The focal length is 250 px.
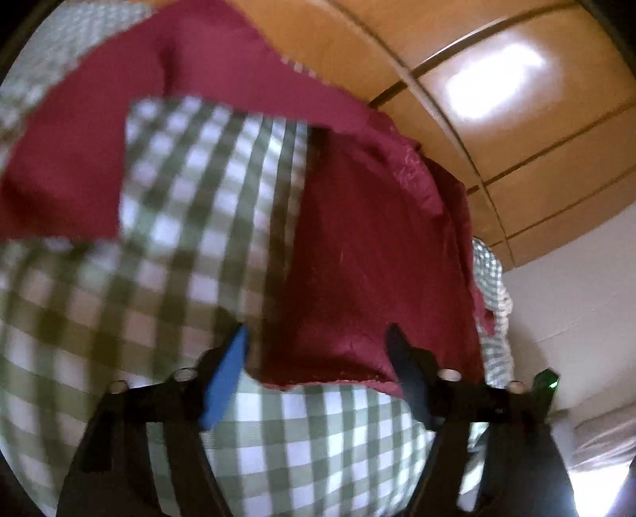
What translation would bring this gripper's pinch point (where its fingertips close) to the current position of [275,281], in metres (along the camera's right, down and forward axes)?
(-0.022, -0.027, 0.001)

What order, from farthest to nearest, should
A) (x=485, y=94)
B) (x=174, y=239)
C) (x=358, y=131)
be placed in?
(x=485, y=94) → (x=358, y=131) → (x=174, y=239)

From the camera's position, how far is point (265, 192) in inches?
6.12

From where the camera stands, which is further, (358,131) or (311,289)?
(358,131)

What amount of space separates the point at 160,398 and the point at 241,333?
49 millimetres

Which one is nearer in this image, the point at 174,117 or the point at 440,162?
the point at 174,117

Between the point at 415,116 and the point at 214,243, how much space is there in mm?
538

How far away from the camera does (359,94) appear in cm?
41.2

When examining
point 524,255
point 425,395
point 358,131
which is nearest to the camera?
point 425,395

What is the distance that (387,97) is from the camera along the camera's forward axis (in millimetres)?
413

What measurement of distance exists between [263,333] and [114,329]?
6.9 centimetres

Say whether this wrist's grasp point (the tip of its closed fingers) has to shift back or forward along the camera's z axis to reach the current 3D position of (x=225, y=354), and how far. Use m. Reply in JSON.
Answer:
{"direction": "back", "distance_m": 0.048}

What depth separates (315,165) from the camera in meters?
0.208

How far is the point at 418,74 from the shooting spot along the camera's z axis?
35.4 centimetres

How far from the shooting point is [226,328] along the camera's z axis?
0.328 feet

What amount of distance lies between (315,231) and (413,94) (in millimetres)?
470

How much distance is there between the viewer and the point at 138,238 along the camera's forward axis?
0.088m

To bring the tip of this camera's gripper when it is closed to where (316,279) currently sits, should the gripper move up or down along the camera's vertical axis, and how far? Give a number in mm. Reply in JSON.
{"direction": "up", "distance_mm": 28}

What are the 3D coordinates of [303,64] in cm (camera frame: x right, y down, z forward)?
(-2.5, -38.6, 35.1)

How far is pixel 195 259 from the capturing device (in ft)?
0.344

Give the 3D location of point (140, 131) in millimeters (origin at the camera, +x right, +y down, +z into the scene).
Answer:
(-108, -83, 105)

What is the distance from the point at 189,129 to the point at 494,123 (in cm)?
66.0

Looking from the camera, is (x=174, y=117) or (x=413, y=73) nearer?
(x=174, y=117)

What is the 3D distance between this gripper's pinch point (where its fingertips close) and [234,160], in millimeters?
121

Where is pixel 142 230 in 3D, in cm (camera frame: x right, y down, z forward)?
(-7.9, -1.6, 9.1)

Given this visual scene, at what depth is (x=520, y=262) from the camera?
99.6cm
